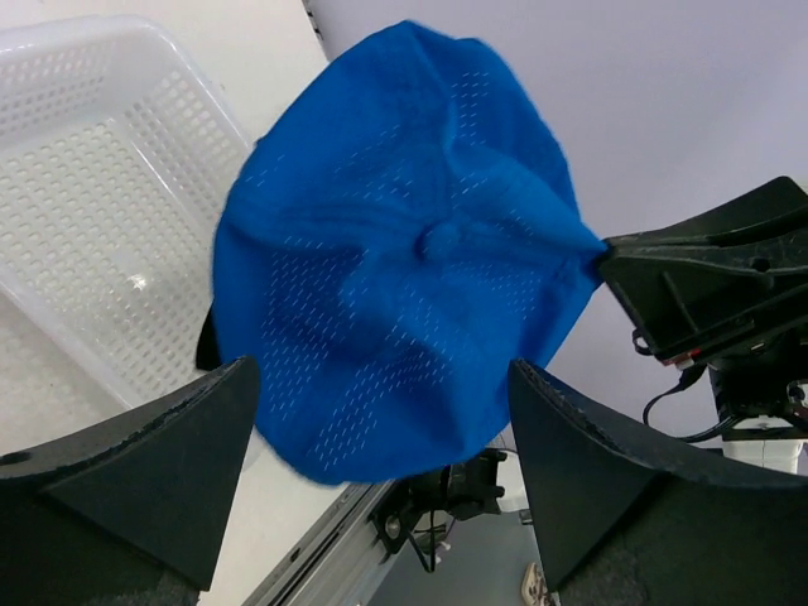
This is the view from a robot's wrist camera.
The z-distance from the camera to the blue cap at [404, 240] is 8 in.
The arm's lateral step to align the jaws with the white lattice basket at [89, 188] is 11 in to the left.
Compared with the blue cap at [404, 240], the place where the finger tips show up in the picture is lower.
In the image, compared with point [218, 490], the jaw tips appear higher.
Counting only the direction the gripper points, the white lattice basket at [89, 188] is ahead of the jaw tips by 11 in.
